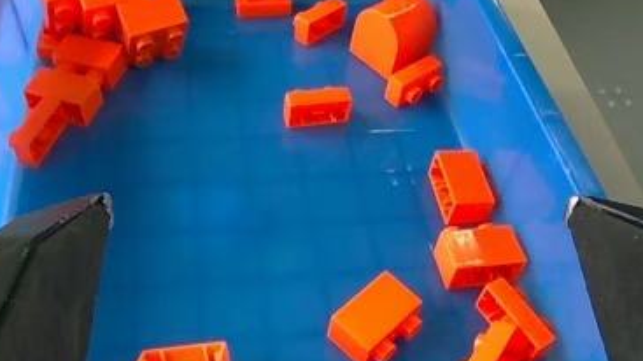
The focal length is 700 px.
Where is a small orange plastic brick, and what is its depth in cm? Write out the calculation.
Position in the image: (377, 318)
Opposite edges: (345, 352), (407, 290)
Apparent size = sqrt((407 - 345)^2 + (352 - 290)^2) = 88 px
True size ≈ 3.2 cm
Distance from the camera = focal length * true size / apparent size = 700 * 3.2 / 88 = 25.5 cm
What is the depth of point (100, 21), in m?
0.325
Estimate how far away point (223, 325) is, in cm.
25.5
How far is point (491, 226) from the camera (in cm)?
27.4
